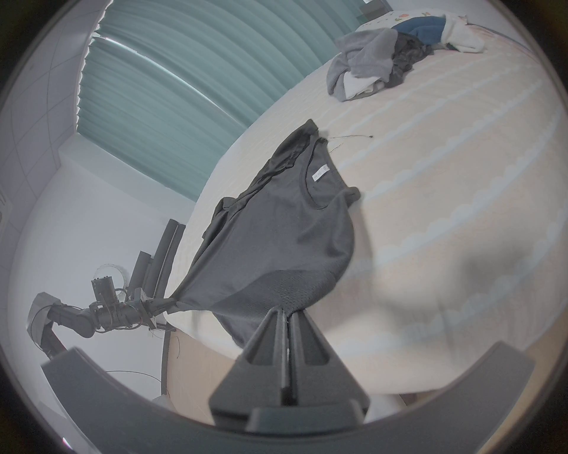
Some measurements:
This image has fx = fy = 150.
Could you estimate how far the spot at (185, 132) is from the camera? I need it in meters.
Around 1.429 m
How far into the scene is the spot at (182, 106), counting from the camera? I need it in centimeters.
Around 116.5 cm
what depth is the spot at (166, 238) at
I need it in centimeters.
Around 193.3 cm
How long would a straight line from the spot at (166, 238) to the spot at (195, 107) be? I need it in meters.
Around 1.793 m
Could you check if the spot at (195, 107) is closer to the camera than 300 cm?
Yes
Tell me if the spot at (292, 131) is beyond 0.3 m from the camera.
Yes
